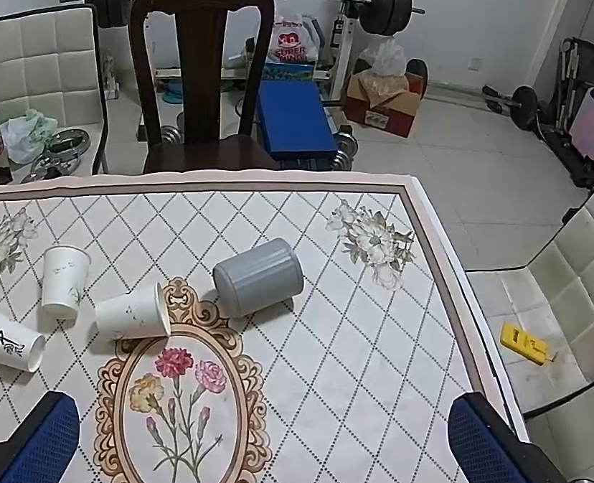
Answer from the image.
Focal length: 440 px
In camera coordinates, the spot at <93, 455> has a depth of 446 mm.
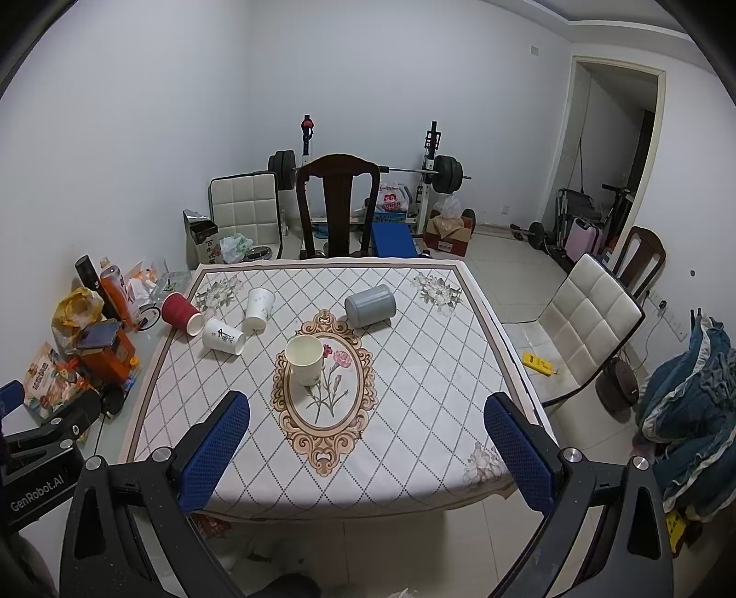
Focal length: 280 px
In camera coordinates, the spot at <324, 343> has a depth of 654 mm.
